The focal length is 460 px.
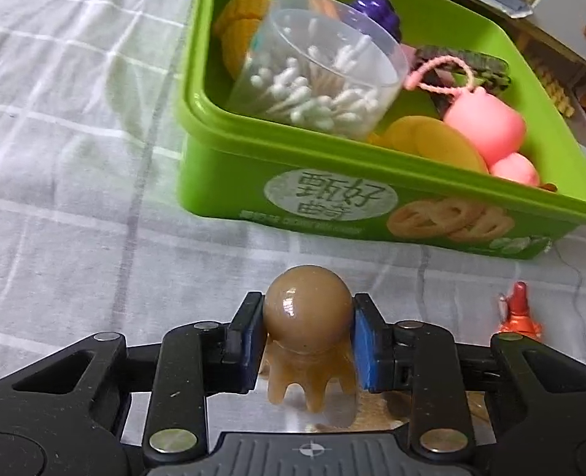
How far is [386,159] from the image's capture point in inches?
6.92

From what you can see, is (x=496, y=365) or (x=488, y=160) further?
(x=488, y=160)

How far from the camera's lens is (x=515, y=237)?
24.6 centimetres

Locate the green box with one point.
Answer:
(374, 208)

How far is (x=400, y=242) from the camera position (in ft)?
0.769

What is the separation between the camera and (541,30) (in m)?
1.007

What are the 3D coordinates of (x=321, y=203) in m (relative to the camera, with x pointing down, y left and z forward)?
(-0.015, -0.012, 0.200)

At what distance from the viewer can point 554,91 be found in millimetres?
1269

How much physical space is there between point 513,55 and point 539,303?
19.9 centimetres

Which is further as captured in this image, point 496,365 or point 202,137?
point 202,137

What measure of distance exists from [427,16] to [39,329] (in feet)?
1.121

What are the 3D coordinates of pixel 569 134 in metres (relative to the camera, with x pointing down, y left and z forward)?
(-0.067, -0.188, 0.266)

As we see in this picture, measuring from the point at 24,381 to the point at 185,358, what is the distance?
0.034 m

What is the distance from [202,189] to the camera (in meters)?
0.190

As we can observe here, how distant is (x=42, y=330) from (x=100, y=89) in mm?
134

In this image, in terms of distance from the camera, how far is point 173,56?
258 millimetres

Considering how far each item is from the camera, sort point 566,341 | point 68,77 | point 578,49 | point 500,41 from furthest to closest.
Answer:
point 578,49, point 500,41, point 566,341, point 68,77

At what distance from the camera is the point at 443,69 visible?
288 mm
